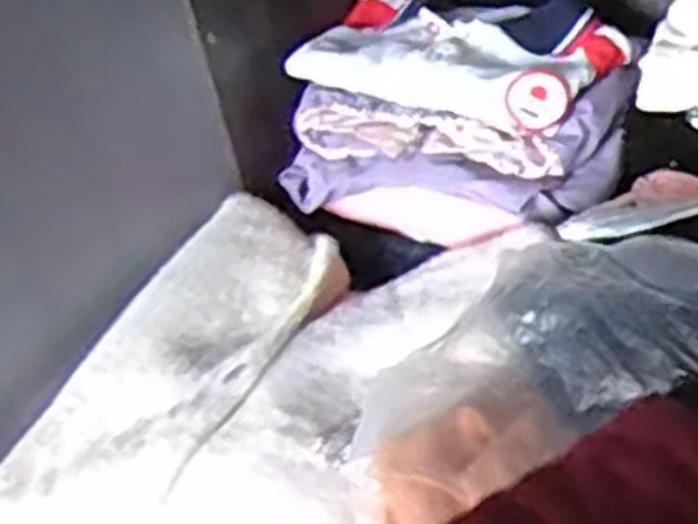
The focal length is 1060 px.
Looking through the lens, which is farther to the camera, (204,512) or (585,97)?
(585,97)

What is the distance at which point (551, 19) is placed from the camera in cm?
84.4

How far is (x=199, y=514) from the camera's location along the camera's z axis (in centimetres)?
65.3

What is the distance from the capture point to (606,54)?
822 mm

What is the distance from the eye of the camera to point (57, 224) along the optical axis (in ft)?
2.533

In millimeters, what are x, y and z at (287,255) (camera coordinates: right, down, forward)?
(-45, -6, 836)

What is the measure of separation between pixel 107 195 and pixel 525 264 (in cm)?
34.2

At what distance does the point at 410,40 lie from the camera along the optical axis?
2.911 feet

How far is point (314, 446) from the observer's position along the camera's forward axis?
627 mm

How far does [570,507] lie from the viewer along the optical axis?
1.114ft

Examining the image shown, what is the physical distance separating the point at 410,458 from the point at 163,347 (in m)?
0.286

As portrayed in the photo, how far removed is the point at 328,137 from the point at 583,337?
0.390 m

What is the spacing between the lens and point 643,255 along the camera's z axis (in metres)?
0.525

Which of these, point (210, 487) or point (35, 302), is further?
point (35, 302)

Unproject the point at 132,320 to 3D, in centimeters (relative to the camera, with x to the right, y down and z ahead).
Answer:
(-14.6, 3.9, 78.1)

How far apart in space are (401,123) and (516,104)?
0.100m

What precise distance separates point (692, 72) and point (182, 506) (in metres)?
0.440

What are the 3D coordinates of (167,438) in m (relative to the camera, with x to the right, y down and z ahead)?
(-0.106, 0.105, 0.679)

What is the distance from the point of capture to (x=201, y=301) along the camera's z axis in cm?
79.9

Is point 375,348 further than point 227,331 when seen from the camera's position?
No

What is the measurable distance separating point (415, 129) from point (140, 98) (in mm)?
202
